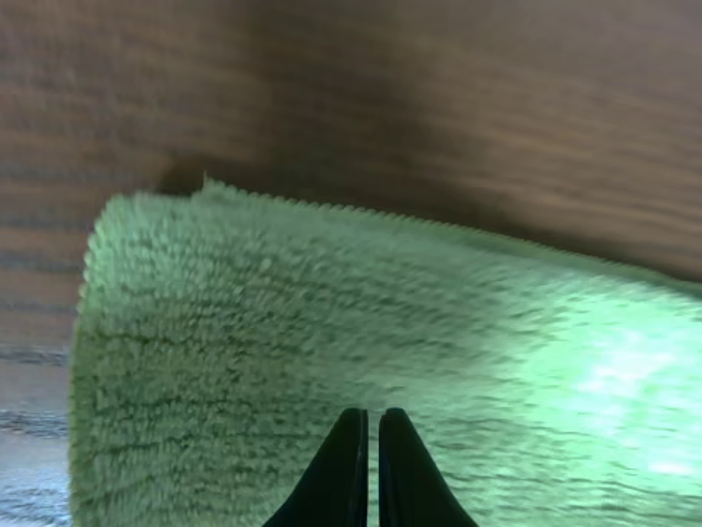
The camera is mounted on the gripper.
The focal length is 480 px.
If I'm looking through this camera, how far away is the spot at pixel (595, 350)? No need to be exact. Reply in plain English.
In camera coordinates, the spot at pixel (595, 350) has a depth of 151 millimeters.
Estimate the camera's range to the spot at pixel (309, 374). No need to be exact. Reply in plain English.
The camera is separated from the spot at pixel (309, 374) by 126 millimeters.
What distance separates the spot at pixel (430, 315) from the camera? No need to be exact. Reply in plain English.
The distance from the camera to the spot at pixel (430, 315) is 135 millimeters.
